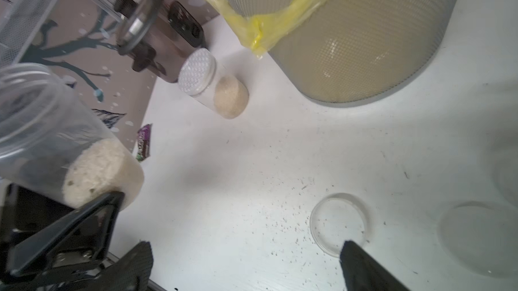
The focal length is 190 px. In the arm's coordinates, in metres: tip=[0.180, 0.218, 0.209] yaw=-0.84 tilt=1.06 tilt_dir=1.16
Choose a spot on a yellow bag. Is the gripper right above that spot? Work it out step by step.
Yellow bag: pixel (260, 30)
Where the gripper would land: (342, 246)
Error right in the image ≈ 0.001 m
Error up in the image ≈ 0.171 m
Image right, in the arm's axes = (cos(yaw), sin(yaw)) = (cos(-0.84), sin(-0.84)) = (0.667, -0.745)
Image up, in the arm's axes = (-sin(yaw), cos(yaw)) = (0.745, 0.667)
Move = error right × image right + error up × image up = 0.001 × (0.667, -0.745) + 0.171 × (0.745, 0.667) = (0.128, 0.113) m
Target = tip + move = (0.180, 0.218) + (0.128, 0.113) = (0.308, 0.331) m
Distance to move = √(0.128² + 0.113²) = 0.171 m
Lined up (within 0.02 m)? 0.171 ≥ 0.02, so no
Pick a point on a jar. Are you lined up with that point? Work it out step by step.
Jar: pixel (206, 81)
Where the gripper would land: (342, 246)
Error right in the image ≈ -0.147 m
Error up in the image ≈ 0.236 m
Image right, in the arm's axes = (cos(yaw), sin(yaw)) = (cos(-0.84), sin(-0.84)) = (0.667, -0.745)
Image up, in the arm's axes = (-sin(yaw), cos(yaw)) = (0.745, 0.667)
Move = error right × image right + error up × image up = -0.147 × (0.667, -0.745) + 0.236 × (0.745, 0.667) = (0.078, 0.267) m
Target = tip + move = (0.180, 0.218) + (0.078, 0.267) = (0.258, 0.485) m
Distance to move = √(0.078² + 0.267²) = 0.278 m
Lined up (within 0.02 m)? 0.278 ≥ 0.02, so no
